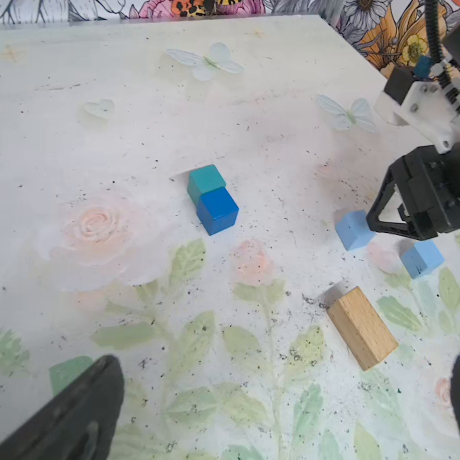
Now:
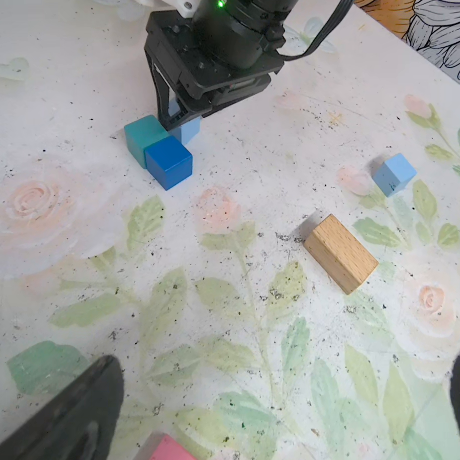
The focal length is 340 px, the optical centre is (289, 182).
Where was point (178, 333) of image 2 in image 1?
[200, 374]
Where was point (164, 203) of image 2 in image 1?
[205, 247]
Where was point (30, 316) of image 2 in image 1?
[76, 330]
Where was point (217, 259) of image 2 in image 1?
[246, 309]
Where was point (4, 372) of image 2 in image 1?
[46, 377]
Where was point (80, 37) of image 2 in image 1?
[159, 89]
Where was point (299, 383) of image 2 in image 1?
[306, 453]
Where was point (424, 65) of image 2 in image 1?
out of view
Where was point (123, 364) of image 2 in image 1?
[147, 393]
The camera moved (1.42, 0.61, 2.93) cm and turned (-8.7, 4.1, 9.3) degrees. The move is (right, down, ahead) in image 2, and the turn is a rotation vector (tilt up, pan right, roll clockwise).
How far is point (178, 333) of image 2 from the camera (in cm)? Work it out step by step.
Match in image 1: (200, 374)
Lens distortion: small, but non-square pixels can throw off triangulation
Depth by eye ≈ 26.0 cm
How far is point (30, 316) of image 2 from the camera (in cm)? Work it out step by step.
Match in image 1: (76, 330)
Lens distortion: small, but non-square pixels can throw off triangulation
Depth by eye ≈ 24.2 cm
